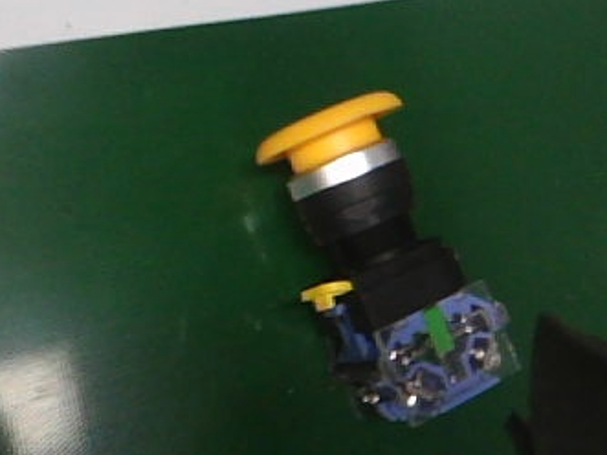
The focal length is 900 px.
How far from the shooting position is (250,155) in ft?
0.794

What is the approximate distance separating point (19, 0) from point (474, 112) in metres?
0.155

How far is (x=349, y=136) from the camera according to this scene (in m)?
0.221

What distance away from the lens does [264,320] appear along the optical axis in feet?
0.763

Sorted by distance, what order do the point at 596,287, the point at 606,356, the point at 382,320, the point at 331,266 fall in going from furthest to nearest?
the point at 596,287, the point at 331,266, the point at 382,320, the point at 606,356

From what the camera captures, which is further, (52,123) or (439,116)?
(439,116)

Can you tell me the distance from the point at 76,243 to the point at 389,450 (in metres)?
0.096

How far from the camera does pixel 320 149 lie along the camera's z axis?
0.222m

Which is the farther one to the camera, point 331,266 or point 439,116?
point 439,116

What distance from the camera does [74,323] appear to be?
0.707 feet

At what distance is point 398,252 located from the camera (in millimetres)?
223

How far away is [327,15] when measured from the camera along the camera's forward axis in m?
0.260

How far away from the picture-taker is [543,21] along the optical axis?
0.278 meters

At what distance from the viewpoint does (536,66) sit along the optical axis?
0.896ft

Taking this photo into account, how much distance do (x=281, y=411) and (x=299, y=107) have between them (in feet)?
0.272

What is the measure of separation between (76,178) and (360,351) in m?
0.083

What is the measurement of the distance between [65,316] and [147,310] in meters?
0.020

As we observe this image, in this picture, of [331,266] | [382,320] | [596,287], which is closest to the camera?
[382,320]

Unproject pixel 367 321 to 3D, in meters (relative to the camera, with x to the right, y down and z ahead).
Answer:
(0.015, 0.022, 0.217)

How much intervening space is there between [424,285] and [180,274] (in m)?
0.061

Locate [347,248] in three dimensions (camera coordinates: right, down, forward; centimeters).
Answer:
(1.1, 0.5, 22.5)

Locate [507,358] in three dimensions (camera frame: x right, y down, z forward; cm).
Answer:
(5.1, 3.3, 23.0)

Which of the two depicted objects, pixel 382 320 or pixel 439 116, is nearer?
pixel 382 320
